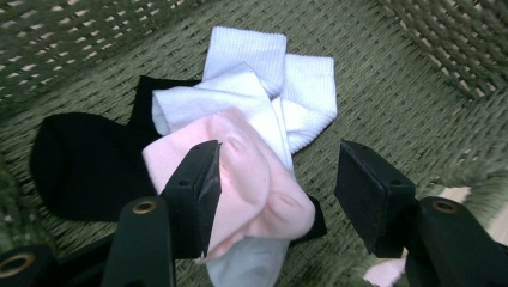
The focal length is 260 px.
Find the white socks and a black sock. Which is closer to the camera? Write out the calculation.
White socks: at (282, 77), depth ≈ 22.6 cm
Black sock: at (84, 162), depth ≈ 19.5 cm
Compare the depths: 19.5 < 22.6
Answer: black sock
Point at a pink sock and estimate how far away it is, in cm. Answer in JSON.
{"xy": [252, 184], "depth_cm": 14.8}
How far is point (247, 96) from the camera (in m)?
0.199
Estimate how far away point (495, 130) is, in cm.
17.3
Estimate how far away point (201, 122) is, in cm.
17.2
